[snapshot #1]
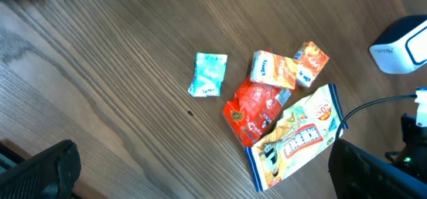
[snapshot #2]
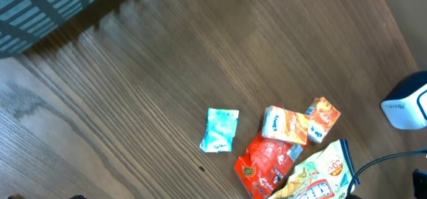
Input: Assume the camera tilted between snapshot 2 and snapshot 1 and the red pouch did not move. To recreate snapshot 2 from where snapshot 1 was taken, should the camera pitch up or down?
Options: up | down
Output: up
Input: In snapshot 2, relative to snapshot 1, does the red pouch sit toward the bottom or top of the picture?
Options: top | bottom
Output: bottom
